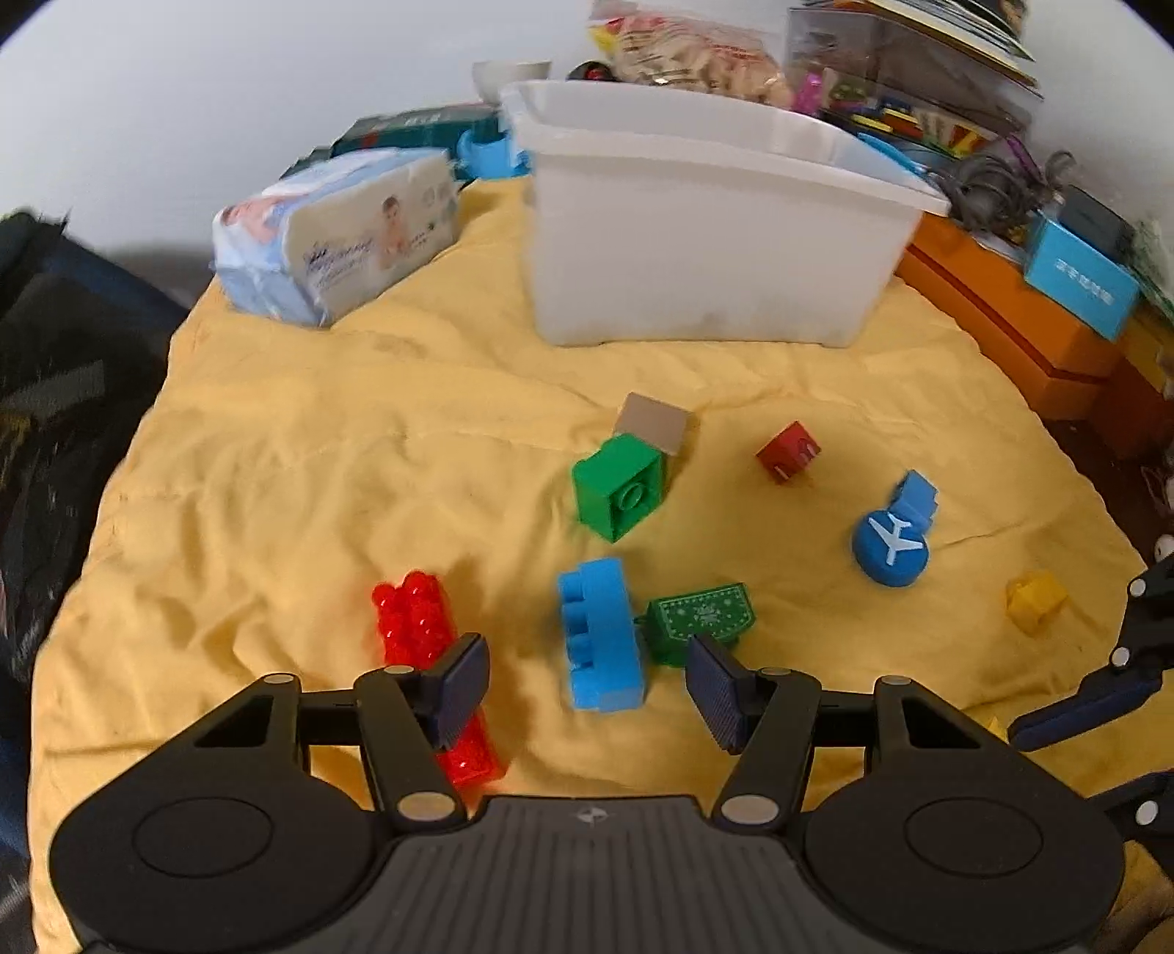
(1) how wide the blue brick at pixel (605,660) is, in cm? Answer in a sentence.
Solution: The blue brick at pixel (605,660) is approximately 2.3 cm in width.
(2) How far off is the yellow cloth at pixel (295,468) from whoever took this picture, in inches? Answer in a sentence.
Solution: The camera is separated from the yellow cloth at pixel (295,468) by 9.2 in.
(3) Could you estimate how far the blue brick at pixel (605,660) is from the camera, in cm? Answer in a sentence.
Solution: The camera is separated from the blue brick at pixel (605,660) by 16.9 cm.
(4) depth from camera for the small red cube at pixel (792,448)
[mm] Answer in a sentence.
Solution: Looking through the camera, the small red cube at pixel (792,448) is about 246 mm away.
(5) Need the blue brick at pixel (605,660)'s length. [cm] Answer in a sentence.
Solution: Lengthwise, the blue brick at pixel (605,660) comes in at around 5.2 cm.
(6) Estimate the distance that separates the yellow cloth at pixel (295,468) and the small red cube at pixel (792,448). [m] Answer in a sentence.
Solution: distance from the yellow cloth at pixel (295,468) to the small red cube at pixel (792,448) is roughly 0.236 m
